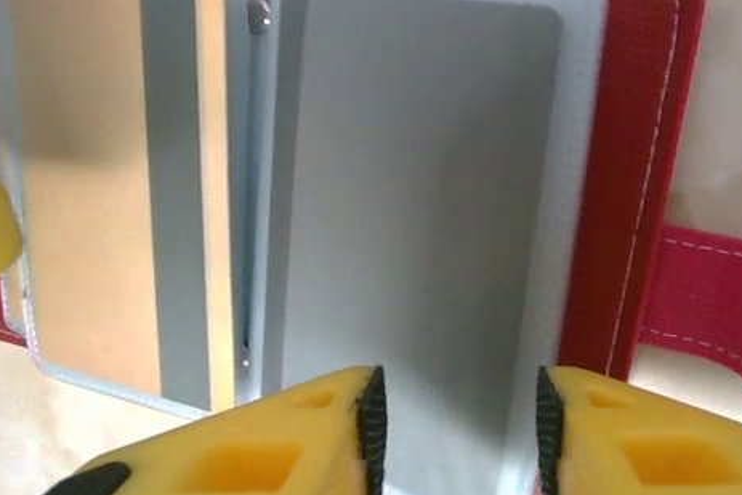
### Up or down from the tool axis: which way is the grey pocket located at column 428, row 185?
up

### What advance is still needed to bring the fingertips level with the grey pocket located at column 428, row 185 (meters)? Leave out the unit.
0.022

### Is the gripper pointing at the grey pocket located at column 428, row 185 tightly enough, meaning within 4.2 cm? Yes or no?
Yes.

